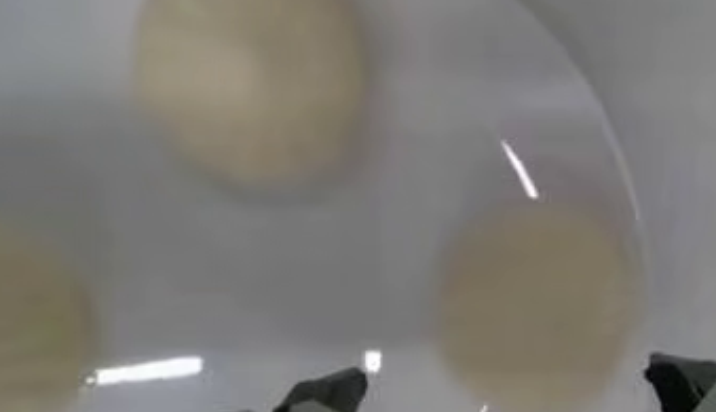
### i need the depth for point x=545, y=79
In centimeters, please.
28

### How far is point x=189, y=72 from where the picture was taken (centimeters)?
27

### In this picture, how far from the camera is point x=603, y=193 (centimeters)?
29

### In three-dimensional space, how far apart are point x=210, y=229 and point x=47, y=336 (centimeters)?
6

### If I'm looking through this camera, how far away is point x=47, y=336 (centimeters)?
26

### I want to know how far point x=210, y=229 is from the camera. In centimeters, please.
27

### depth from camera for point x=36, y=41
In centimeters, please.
26

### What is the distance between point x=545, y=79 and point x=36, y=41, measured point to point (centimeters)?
19

